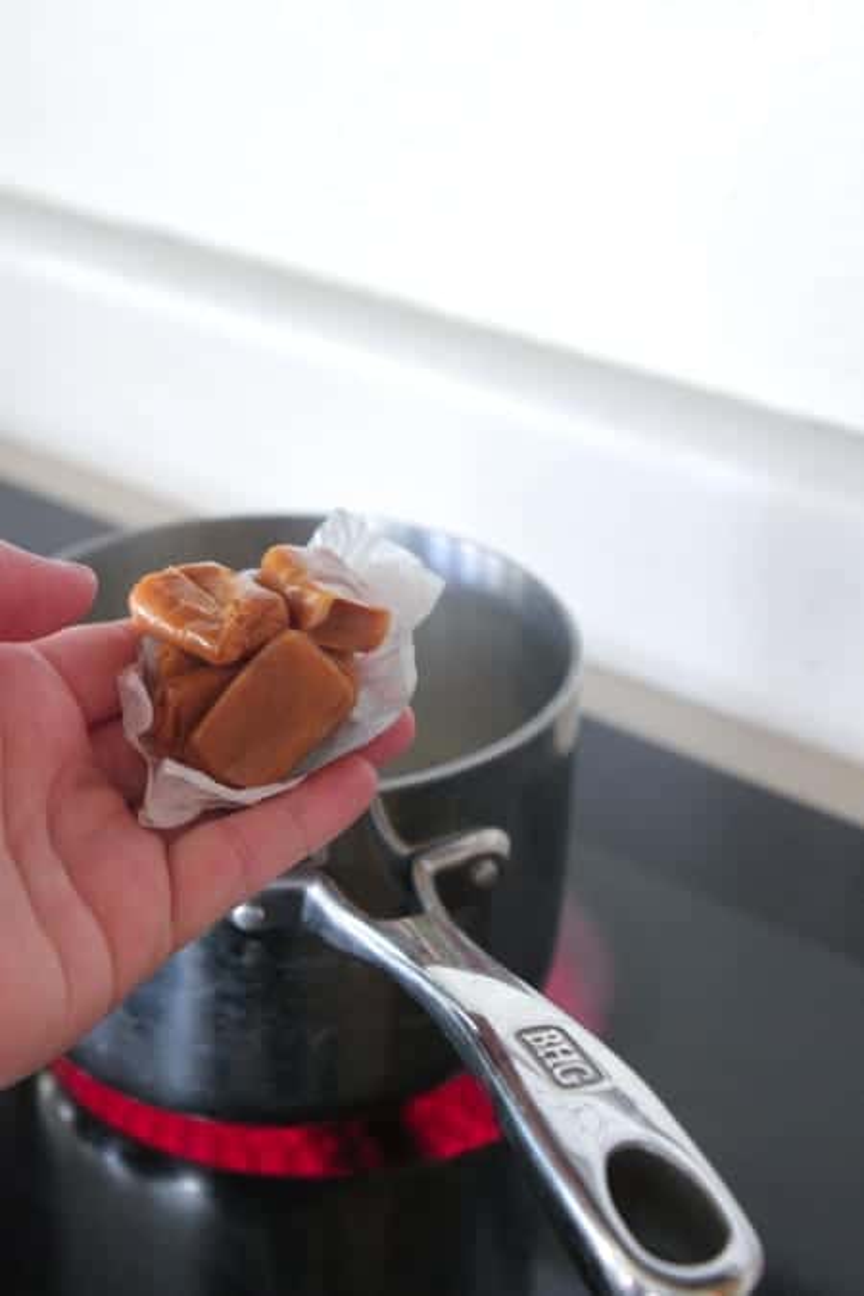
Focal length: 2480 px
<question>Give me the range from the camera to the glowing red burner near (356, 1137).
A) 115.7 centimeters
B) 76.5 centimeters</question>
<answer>B</answer>
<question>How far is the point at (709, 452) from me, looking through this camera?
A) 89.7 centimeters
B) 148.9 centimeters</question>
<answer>A</answer>
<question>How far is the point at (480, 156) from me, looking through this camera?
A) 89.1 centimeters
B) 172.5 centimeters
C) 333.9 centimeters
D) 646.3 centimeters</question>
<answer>A</answer>
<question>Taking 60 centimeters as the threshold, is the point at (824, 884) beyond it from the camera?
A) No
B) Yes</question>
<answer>B</answer>
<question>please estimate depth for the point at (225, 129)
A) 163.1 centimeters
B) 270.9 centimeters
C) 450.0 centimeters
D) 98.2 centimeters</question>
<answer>D</answer>
